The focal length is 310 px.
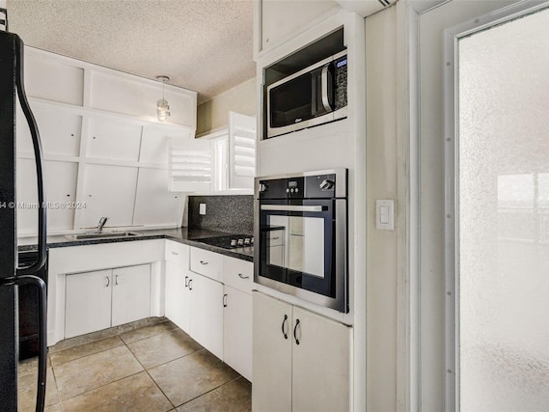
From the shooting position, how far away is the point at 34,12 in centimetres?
203

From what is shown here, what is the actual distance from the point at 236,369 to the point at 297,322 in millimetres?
980

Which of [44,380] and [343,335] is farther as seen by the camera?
[343,335]

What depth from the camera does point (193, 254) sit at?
8.73 feet

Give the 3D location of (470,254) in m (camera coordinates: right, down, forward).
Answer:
(0.68, 0.17, 1.09)

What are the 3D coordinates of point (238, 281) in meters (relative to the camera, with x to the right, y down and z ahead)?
(-0.25, 0.52, 2.14)

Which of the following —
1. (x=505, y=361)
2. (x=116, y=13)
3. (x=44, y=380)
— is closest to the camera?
(x=44, y=380)

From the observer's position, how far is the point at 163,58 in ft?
8.86

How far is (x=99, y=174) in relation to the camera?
308 centimetres

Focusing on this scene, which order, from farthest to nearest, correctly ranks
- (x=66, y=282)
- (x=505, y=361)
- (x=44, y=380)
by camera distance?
(x=66, y=282)
(x=505, y=361)
(x=44, y=380)

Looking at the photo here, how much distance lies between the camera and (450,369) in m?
1.11

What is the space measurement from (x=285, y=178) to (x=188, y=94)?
243 cm

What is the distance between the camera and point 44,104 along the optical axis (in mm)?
2615

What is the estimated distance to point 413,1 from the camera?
1.19m

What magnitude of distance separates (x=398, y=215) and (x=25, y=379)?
2.75 metres

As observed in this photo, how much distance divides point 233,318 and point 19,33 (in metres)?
2.61

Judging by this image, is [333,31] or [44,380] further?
[333,31]

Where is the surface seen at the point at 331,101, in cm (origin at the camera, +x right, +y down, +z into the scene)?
(25, -46, 138)

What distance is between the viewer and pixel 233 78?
10.2 ft

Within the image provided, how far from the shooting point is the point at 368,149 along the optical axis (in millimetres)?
1336

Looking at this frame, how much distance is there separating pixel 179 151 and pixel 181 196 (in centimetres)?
59

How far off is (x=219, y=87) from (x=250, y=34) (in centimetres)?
107

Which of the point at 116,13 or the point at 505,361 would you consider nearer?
the point at 505,361
